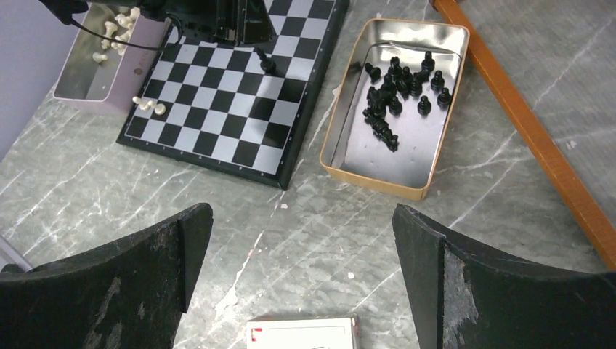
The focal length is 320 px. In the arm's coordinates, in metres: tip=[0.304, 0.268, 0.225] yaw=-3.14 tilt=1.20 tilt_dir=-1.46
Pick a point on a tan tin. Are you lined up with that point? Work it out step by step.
Tan tin: at (341, 117)
Spot straight below the gripper: (359, 249)
Gap right in the picture: about -0.013 m
Gap up in the picture: about 0.152 m
Picture right, in the arm's axes = (cos(yaw), sin(yaw)) = (cos(-3.14), sin(-3.14)) = (-1.000, -0.002)
Picture up, in the arm's axes = (-sin(yaw), cos(yaw)) = (0.002, -1.000)
Move = gap right * picture right + gap up * picture up = -0.013 * (-1.000, -0.002) + 0.152 * (0.002, -1.000) = (0.013, -0.152) m
Goal = tip + move = (0.304, 0.268) + (0.013, -0.152) = (0.317, 0.116) m
Distance to move = sqrt(0.013^2 + (-0.152)^2) = 0.153 m
Lined up (within 0.02 m)? 0.153 >= 0.02, so no
